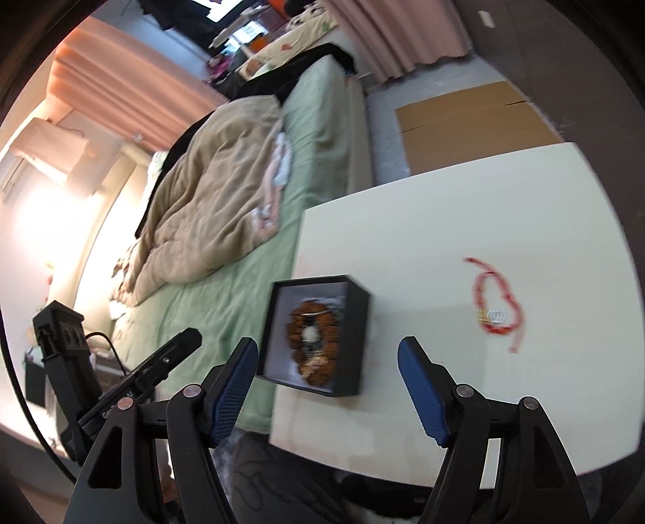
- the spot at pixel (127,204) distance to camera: 1.605 meters.
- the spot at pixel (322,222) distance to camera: 0.370 meters.
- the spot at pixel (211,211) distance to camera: 0.485 meters.
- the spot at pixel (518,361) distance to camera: 0.159 meters.
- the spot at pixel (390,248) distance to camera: 0.285 meters.
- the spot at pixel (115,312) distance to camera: 1.282 meters.
